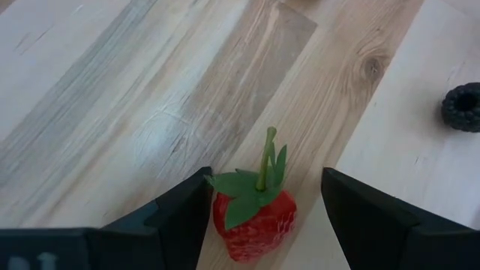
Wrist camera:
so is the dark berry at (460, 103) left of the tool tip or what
no
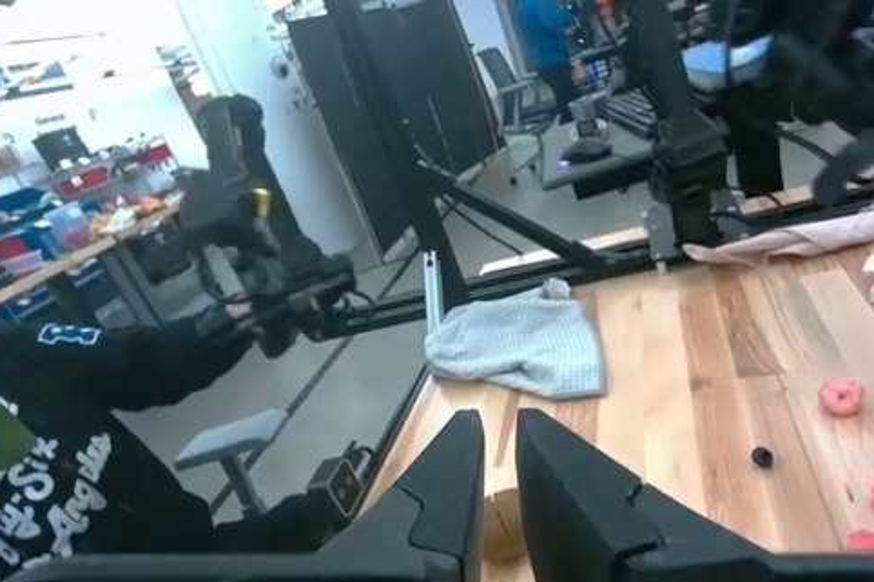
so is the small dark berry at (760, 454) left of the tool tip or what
no
